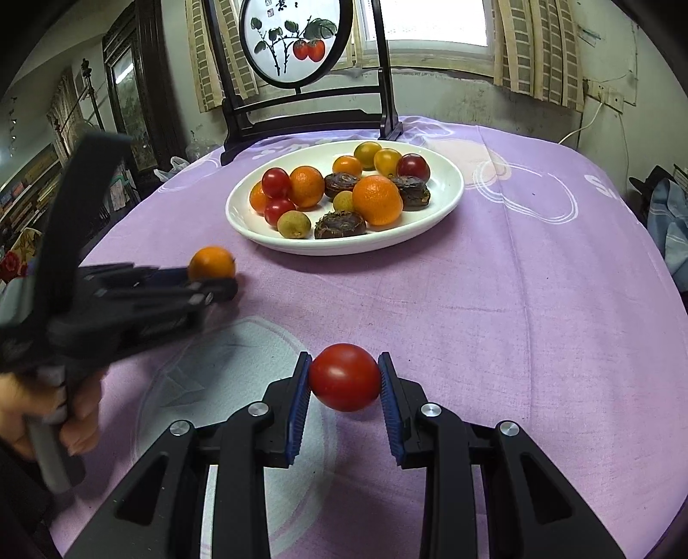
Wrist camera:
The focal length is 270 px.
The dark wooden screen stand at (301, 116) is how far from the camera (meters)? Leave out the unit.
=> 0.436
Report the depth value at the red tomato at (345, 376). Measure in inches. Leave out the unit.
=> 4.0
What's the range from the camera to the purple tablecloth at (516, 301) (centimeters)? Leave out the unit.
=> 16.7
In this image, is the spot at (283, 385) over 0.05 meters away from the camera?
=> Yes.
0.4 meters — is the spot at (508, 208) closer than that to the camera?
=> Yes.
